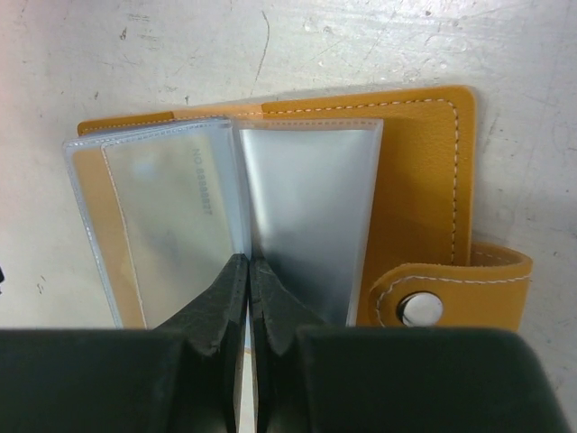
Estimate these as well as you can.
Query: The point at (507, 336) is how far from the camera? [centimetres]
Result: Somewhere near 3.6 centimetres.
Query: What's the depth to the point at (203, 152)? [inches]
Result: Depth: 5.1 inches.
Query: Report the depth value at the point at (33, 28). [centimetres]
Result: Roughly 17.4 centimetres from the viewpoint.
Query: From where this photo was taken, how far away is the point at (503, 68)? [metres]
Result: Somewhere near 0.093 metres.
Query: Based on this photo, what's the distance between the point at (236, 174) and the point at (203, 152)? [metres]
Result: Around 0.014 metres.
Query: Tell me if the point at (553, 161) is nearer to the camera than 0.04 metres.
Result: Nope
